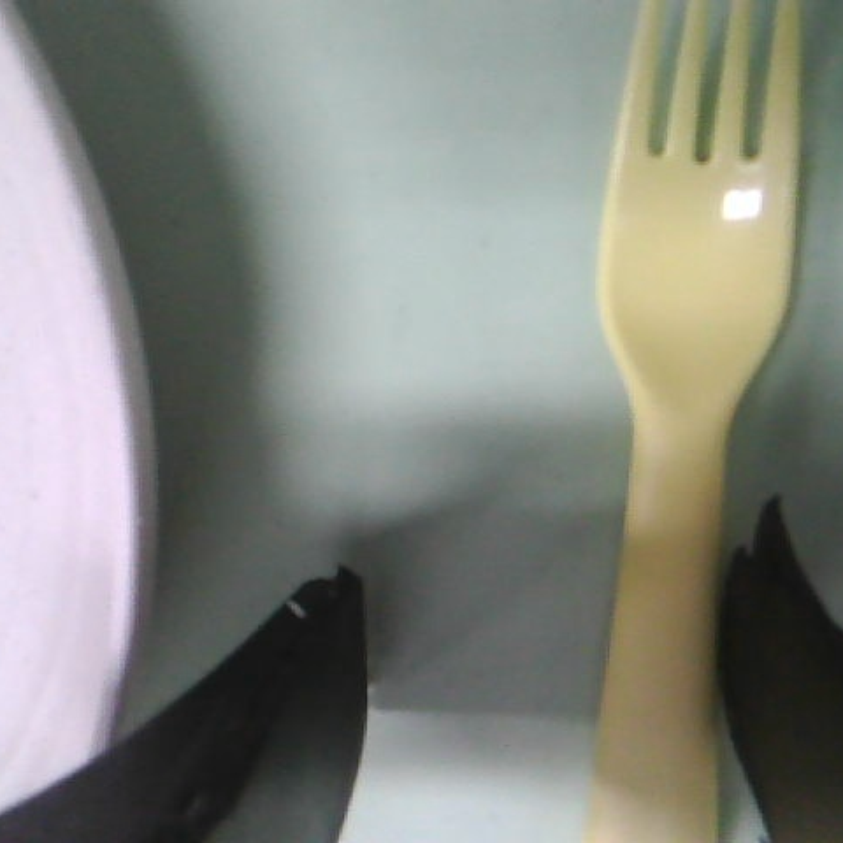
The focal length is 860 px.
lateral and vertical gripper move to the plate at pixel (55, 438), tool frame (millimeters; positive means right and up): (-71, 21)
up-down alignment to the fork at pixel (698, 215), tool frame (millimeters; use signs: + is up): 53
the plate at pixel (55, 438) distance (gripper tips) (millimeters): 77
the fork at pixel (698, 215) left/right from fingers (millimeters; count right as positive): 21
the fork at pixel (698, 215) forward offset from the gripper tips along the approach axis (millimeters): 21
